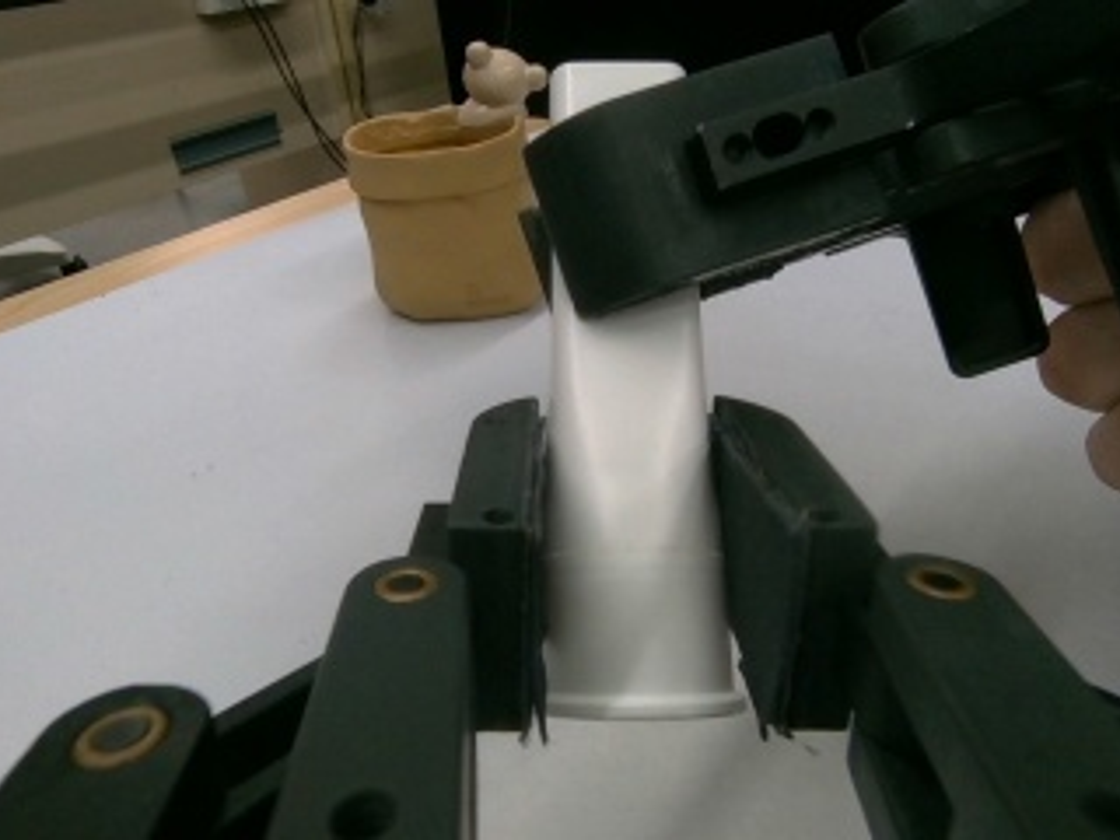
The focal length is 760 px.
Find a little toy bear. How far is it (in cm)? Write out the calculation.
Position in the image: (502, 78)
Opposite edges: (499, 120), (506, 51)
Size in pixels = √((506 − 499)² + (120 − 51)²) = 69 px
Actual size ≈ 2.7 cm
Distance from the camera = focal length × actual size ÷ size in pixels = 760 × 2.7 ÷ 69 = 29.7 cm
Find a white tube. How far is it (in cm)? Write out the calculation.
Position in the image: (635, 631)
Opposite edges: (551, 491), (712, 491)
Size in pixels = 712 − 551 = 161 px
Actual size ≈ 1.9 cm
Distance from the camera = focal length × actual size ÷ size in pixels = 760 × 1.9 ÷ 161 = 9.0 cm
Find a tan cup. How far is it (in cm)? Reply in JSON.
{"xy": [439, 183], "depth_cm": 29.9}
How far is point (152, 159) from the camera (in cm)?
135.4
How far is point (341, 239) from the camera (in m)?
0.426
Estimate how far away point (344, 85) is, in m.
1.489
